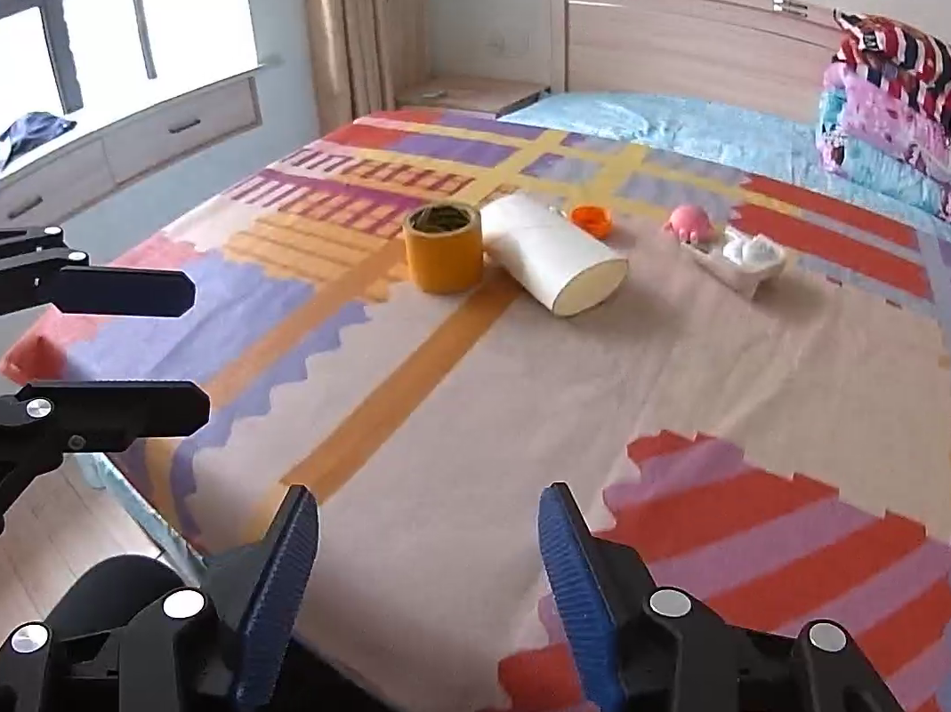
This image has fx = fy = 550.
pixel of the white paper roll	(555, 261)
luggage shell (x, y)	Not visible
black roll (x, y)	Black roll not visible
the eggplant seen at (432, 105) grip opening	No eggplant visible
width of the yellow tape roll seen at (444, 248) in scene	5 cm
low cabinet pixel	(155, 137)
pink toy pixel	(689, 223)
